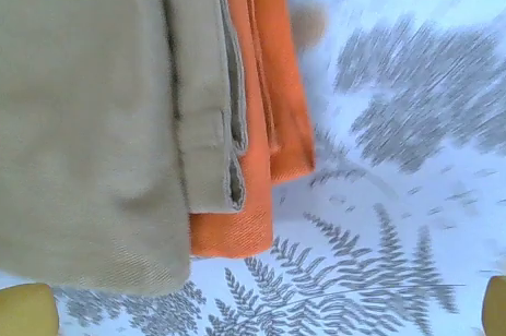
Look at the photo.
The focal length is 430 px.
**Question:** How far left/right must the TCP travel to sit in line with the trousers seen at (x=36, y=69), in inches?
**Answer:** Estimate: 4.9 inches left.

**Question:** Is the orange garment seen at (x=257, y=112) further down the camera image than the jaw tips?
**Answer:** No.

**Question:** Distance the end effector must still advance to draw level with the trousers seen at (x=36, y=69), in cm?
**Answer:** The trousers seen at (x=36, y=69): 15.8 centimeters.

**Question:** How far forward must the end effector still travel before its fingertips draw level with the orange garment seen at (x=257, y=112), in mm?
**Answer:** Something like 121 millimeters.

